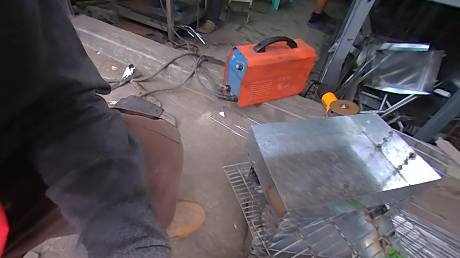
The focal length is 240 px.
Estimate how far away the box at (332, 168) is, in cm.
56.5
